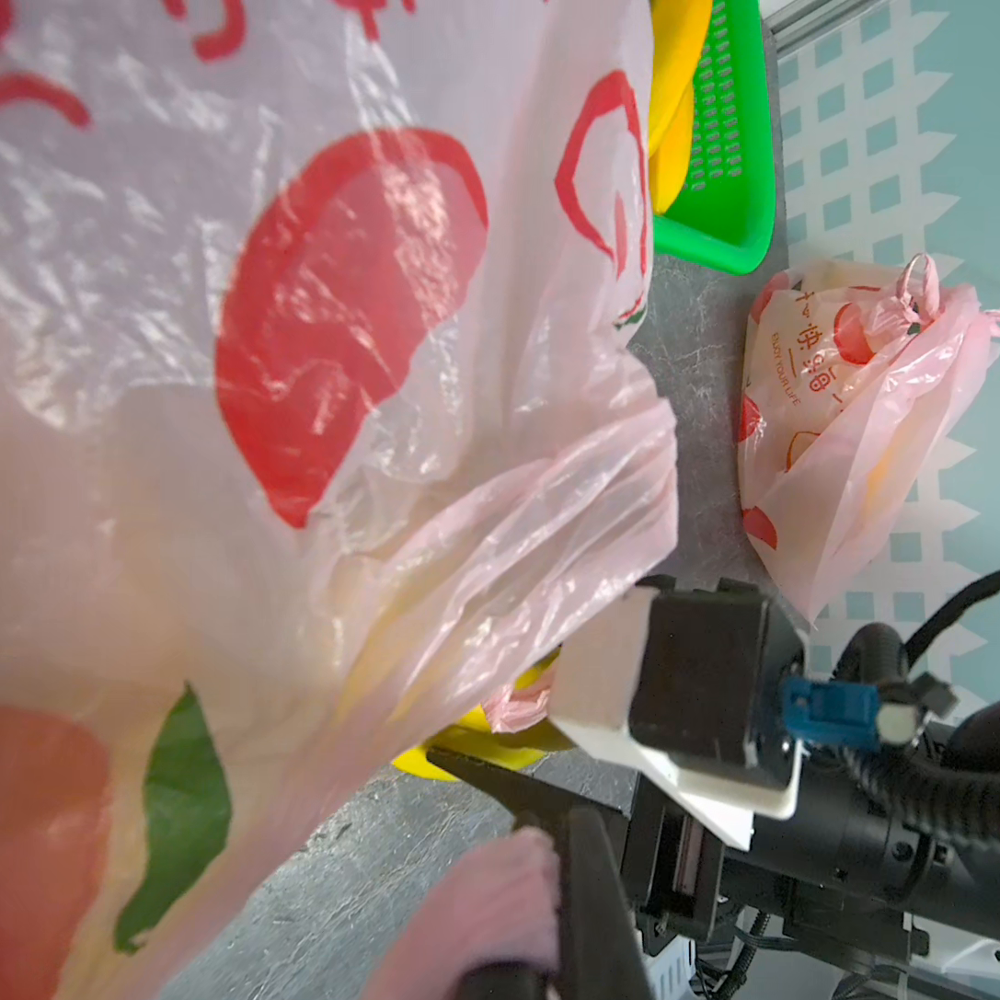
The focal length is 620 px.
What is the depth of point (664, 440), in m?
0.136
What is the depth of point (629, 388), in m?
0.129
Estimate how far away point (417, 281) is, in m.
0.091
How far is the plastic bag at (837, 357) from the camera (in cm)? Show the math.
Real size ≈ 19.1 cm
Opposite edges: (765, 288), (932, 447)
Size in pixels = √((932 − 765)² + (447 − 288)²) = 231 px
Distance from the camera = focal length × real size / size in pixels = 620 × 19.1 / 231 = 51.3 cm
